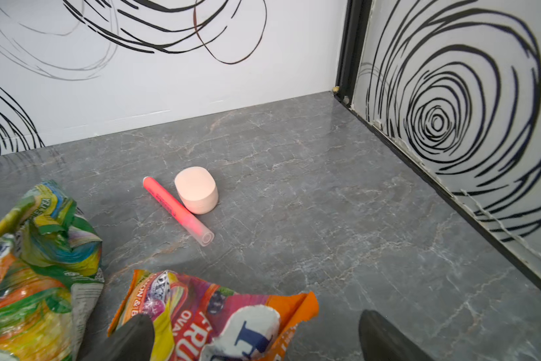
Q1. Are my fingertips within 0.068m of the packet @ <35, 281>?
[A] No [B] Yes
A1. [A]

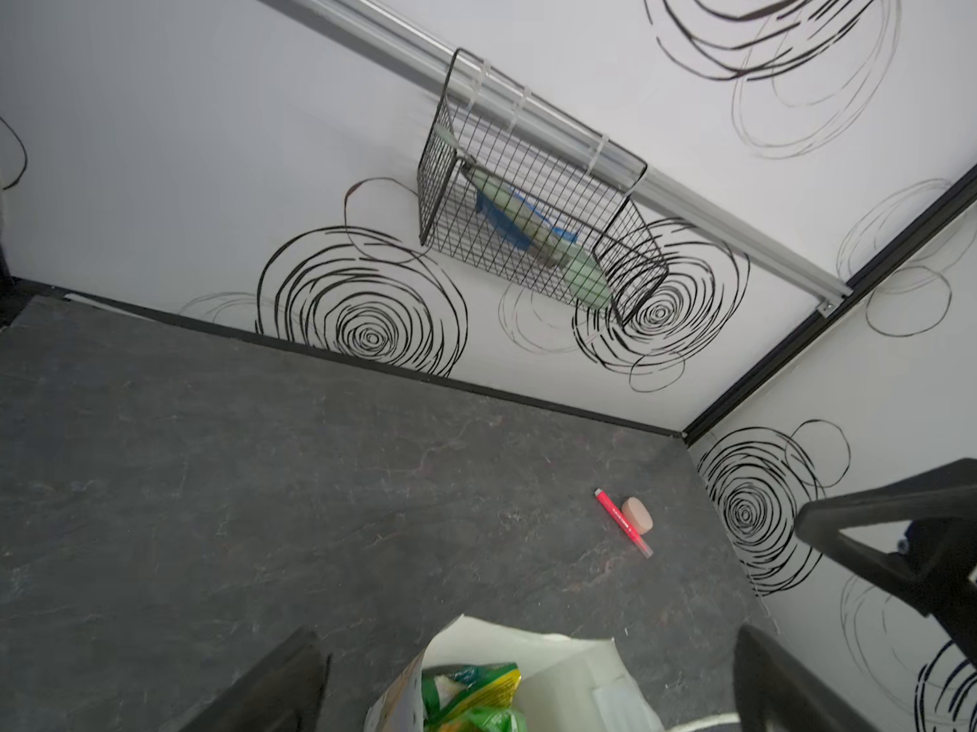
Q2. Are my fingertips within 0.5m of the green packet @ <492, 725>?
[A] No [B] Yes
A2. [B]

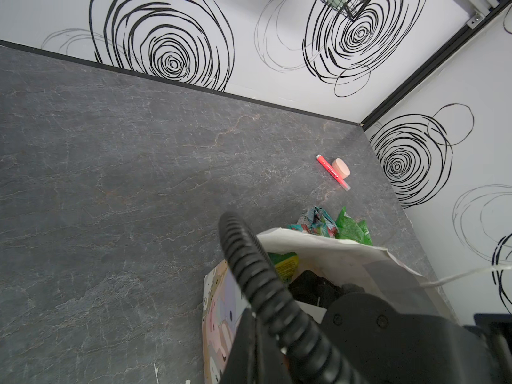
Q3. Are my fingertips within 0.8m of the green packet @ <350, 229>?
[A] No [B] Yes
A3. [B]

